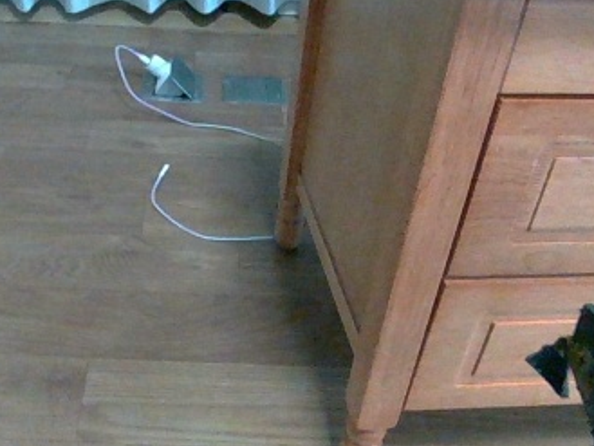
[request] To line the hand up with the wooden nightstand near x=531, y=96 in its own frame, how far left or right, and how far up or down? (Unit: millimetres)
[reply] Shift 204mm to the right and 101mm down.
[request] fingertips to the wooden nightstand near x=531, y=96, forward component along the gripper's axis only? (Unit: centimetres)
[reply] 34cm ahead.
